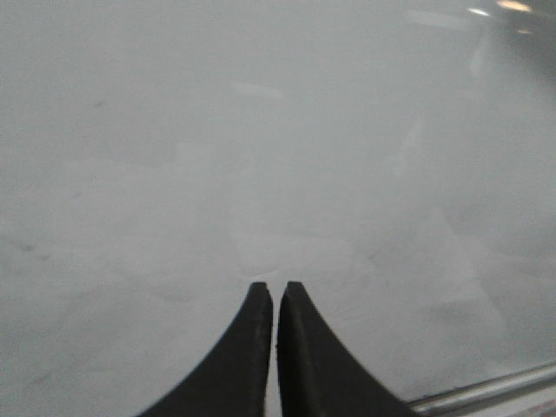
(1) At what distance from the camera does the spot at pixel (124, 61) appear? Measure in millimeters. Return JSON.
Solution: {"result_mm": 142}
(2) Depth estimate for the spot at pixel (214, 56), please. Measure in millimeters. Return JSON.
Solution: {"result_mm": 154}
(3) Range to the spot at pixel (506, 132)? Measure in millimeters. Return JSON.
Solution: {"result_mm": 248}
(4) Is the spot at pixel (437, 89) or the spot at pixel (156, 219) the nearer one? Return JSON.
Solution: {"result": "spot at pixel (156, 219)"}
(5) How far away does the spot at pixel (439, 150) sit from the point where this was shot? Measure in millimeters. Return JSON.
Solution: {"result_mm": 228}
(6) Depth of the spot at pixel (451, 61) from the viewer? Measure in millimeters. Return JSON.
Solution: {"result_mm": 206}
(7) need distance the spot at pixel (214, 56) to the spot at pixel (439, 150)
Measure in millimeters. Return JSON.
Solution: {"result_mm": 134}
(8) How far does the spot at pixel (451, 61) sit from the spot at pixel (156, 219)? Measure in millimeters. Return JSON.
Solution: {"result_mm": 154}
